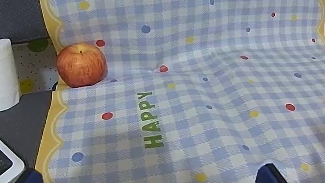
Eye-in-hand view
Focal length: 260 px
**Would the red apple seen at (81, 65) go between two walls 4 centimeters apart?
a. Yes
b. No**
b.

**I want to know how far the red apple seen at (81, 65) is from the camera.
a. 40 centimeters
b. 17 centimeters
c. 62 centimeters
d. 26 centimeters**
a.

